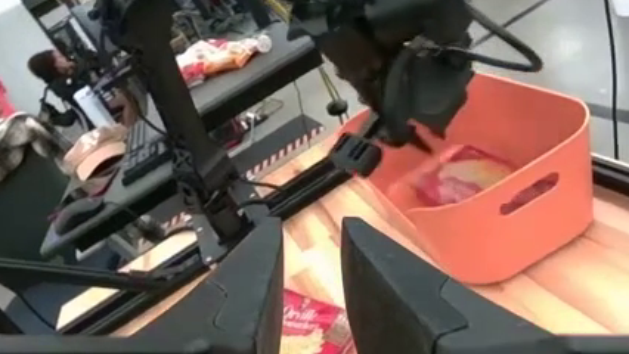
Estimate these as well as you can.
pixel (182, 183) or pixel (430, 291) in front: pixel (430, 291)
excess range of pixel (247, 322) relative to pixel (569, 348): 0.9 in
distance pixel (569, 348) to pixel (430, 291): 1.3 in
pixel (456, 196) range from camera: 23.0 in
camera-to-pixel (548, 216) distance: 17.6 in
